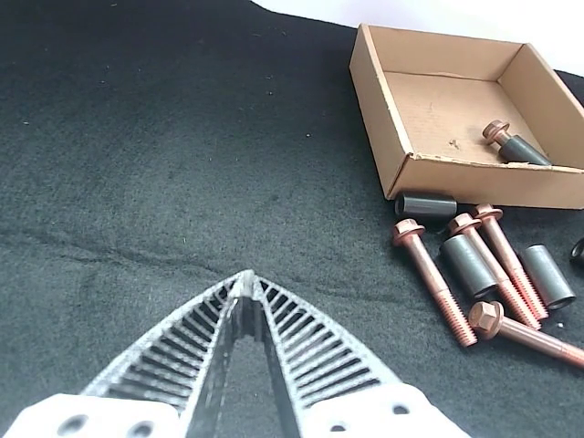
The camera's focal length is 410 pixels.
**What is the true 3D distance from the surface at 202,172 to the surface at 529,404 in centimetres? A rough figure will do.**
about 21 centimeters

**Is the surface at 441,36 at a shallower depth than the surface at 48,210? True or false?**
false

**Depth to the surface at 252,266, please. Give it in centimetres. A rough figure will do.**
about 22 centimeters

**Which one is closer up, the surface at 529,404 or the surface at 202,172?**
the surface at 529,404

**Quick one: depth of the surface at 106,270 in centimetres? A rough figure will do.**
about 21 centimeters

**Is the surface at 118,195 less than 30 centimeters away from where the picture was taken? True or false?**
true

